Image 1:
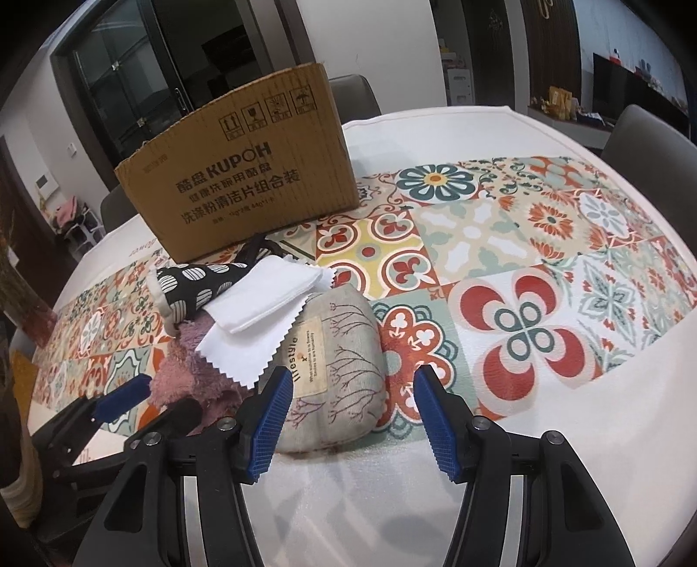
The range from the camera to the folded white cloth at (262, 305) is 161 millimetres.
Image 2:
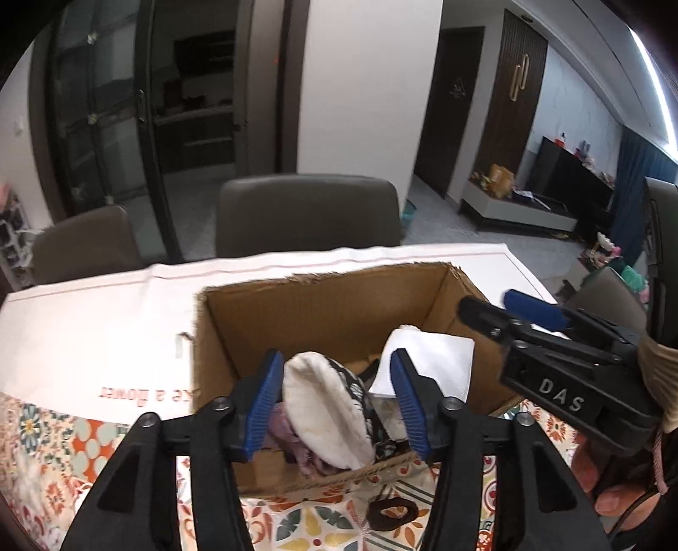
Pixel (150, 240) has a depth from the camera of 1301 millimetres.
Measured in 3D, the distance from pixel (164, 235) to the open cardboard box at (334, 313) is 1463 millimetres.
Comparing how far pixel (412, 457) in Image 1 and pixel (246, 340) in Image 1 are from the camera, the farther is pixel (246, 340) in Image 1.
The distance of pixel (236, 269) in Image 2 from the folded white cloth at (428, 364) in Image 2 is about 346 millimetres.
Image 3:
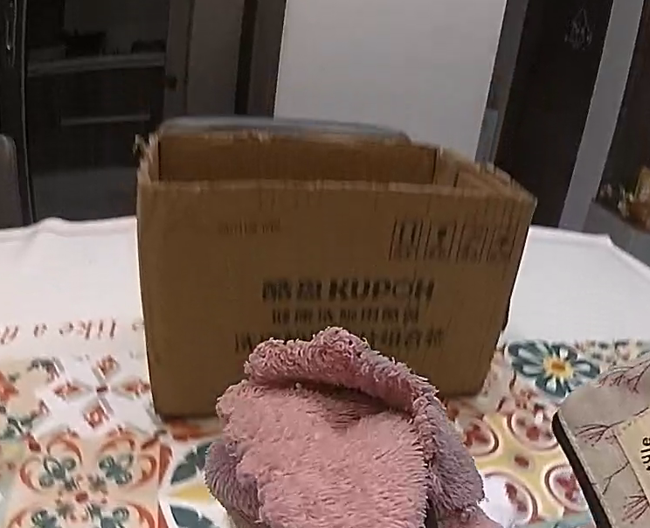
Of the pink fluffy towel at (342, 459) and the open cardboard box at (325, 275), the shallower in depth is the pink fluffy towel.
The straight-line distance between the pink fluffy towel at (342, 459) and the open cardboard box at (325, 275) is 204 millimetres.
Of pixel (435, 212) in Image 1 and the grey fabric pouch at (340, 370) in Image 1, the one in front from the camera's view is the grey fabric pouch at (340, 370) in Image 1.
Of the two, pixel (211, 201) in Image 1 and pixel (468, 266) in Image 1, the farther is pixel (211, 201) in Image 1.
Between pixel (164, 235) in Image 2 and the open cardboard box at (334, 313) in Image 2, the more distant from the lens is pixel (164, 235) in Image 2.
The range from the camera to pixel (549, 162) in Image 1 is 263 millimetres.
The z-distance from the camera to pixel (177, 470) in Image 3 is 289 millimetres.
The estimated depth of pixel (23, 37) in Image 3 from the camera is 1271 millimetres.
